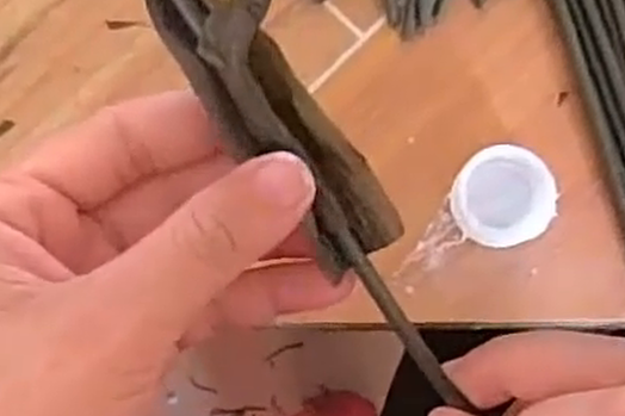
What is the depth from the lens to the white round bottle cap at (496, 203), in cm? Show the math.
Edges: (447, 196), (559, 196)
Physical span across the view: about 3.8 cm
Apparent span = 559 - 447 = 112 px
Focal length: about 920 px
Distance = focal length * physical span / apparent span = 920 * 3.8 / 112 = 31.2 cm
